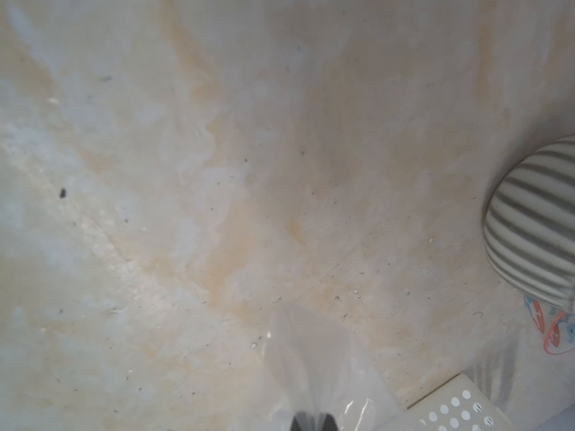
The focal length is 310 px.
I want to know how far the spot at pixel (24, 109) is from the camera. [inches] 4.5 in
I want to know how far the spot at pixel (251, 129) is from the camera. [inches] 5.6 in
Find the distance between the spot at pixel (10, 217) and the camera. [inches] 5.0 in
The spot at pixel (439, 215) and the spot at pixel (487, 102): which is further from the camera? the spot at pixel (439, 215)
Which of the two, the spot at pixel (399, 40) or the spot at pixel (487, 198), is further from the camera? the spot at pixel (487, 198)
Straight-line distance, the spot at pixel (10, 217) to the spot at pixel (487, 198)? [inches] 10.3 in
